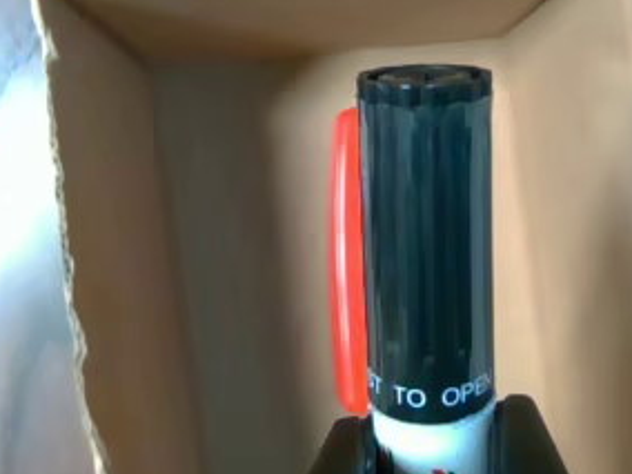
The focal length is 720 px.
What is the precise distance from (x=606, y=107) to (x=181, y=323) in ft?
0.53

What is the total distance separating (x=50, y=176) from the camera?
266 millimetres

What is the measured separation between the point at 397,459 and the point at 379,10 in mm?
162

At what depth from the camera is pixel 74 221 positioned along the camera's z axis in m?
0.18

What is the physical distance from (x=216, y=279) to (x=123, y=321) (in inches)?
2.50

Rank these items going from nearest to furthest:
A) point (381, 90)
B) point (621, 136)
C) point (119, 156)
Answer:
point (381, 90) < point (621, 136) < point (119, 156)

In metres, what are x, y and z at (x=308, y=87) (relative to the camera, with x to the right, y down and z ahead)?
(-0.002, -0.055, 0.266)

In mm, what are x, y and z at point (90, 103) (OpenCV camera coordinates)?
(-58, -35, 198)

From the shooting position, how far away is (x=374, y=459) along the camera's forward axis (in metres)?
0.08

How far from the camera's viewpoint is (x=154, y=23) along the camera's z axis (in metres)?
0.21

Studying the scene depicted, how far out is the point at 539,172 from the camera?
0.25m

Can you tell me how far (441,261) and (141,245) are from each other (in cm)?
17.0

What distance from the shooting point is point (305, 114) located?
0.873ft

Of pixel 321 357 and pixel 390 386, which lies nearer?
pixel 390 386

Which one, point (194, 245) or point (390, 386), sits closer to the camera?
point (390, 386)

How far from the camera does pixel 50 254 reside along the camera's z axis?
10.50 inches

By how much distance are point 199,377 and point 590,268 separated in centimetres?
14.1

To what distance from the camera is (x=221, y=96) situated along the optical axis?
26.5 centimetres

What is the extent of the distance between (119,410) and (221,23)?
0.11 metres

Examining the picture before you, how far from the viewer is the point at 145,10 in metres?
0.20

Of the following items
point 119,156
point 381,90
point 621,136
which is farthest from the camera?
point 119,156

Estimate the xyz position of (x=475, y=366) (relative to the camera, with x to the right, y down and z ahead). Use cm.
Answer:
(1.7, 1.4, 7.8)

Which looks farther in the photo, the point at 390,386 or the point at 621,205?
the point at 621,205
